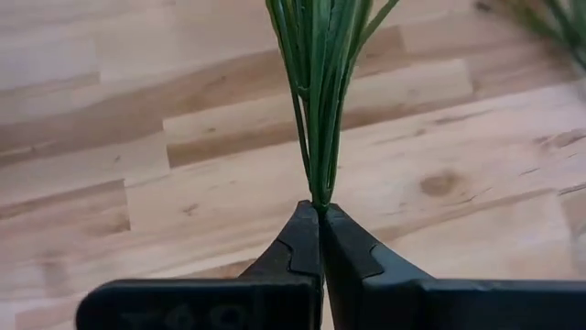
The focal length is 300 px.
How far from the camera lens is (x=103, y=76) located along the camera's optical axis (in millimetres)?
261

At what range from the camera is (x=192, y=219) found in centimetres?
24.6

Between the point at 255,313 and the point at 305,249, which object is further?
the point at 305,249

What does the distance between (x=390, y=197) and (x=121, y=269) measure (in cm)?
23.0

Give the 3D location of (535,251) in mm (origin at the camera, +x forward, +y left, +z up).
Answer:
(248, -203, -71)

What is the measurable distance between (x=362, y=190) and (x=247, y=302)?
0.746 ft

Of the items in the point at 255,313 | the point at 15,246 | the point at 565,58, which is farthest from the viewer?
the point at 565,58

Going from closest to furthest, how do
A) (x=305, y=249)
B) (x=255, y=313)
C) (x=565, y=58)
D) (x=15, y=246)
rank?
(x=255, y=313) → (x=305, y=249) → (x=15, y=246) → (x=565, y=58)

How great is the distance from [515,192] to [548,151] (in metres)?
0.049

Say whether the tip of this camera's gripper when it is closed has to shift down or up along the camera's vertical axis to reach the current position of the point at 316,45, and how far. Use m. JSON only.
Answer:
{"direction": "up", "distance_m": 0.058}

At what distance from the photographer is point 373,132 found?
0.853 feet

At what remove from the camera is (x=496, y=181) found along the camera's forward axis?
0.840ft

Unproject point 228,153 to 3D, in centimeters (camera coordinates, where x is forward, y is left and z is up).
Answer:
(25.4, 5.7, 1.2)

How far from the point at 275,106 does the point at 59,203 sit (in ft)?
0.651

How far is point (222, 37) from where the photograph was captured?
270 mm

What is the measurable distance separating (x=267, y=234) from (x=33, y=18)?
0.288 metres

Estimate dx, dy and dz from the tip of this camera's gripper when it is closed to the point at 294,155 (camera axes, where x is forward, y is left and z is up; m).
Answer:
(0.146, 0.011, 0.029)

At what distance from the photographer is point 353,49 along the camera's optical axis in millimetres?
102

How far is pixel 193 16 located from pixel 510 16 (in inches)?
11.76

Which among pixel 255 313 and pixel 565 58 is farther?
pixel 565 58

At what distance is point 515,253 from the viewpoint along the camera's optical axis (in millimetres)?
247

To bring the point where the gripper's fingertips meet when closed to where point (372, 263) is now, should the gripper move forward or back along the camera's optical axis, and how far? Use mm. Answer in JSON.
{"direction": "back", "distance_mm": 45}

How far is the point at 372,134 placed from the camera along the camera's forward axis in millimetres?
260

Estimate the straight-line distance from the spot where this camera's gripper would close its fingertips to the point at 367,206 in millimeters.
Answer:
151

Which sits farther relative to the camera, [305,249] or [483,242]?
[483,242]

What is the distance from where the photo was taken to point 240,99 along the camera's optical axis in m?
0.262

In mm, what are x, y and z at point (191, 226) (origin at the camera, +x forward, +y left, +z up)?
(245, 85, -49)
